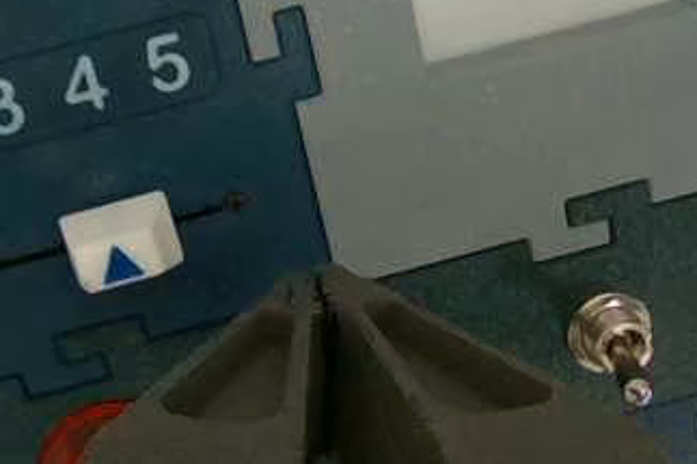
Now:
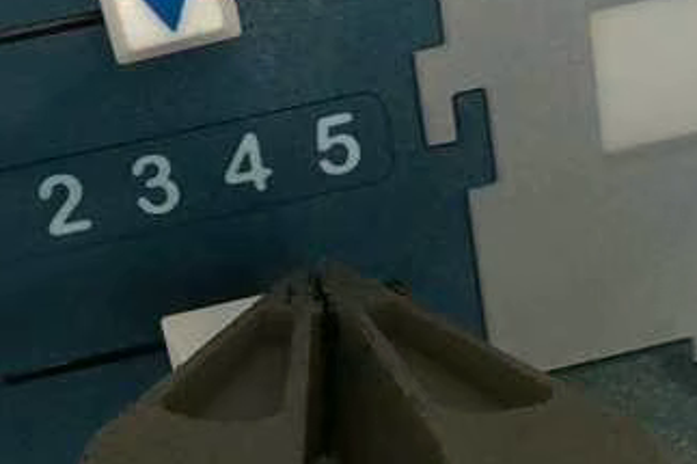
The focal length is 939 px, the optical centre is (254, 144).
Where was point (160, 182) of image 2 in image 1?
[6, 104]
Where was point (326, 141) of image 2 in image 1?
[157, 60]
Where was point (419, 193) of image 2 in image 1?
[249, 107]
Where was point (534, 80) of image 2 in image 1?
out of view
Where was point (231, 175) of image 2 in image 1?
[71, 96]
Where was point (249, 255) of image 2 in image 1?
[94, 170]
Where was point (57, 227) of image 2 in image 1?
out of view
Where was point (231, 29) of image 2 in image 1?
out of view
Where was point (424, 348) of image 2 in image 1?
on the gripper
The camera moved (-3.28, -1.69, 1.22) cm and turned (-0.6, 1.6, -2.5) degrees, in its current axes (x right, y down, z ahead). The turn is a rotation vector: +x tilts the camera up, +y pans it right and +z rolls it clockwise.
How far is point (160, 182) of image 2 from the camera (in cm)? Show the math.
Match in image 1: (6, 104)
Lens distortion: small
Without the rotation = (6, 104) rotated by (0.6, -1.6, 2.5) degrees = (-20, 82)
Disparity in x = -20 - 160 = -180 px
Pixels from centre = -20 - 254 = -274 px
Depth = (focal length · move right - pixels from centre · move ahead) / disparity = (939 · (-3.28) - (-274) · 1.22) / (-180) = (-3079.92 - (-334.28)) / (-180) = -2745.64 / (-180) = 15.3 cm
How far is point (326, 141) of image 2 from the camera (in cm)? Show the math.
Match in image 1: (157, 60)
Lens distortion: small
Without the rotation = (157, 60) rotated by (0.6, -1.6, 2.5) degrees = (134, 45)
Disparity in x = 134 - 326 = -192 px
Pixels from centre = 134 - 254 = -120 px
Depth = (focal length · move right - pixels from centre · move ahead) / disparity = (939 · (-3.28) - (-120) · 1.22) / (-192) = (-3079.92 - (-146.4)) / (-192) = -2933.52 / (-192) = 15.3 cm
